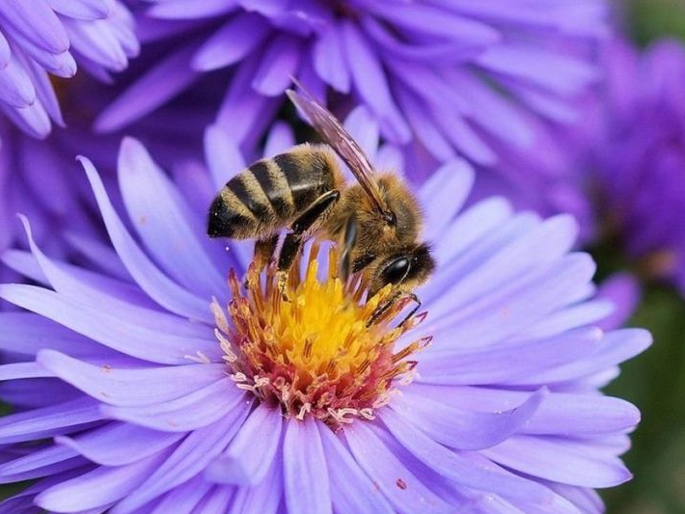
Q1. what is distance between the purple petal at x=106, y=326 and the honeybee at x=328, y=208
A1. 15 millimetres

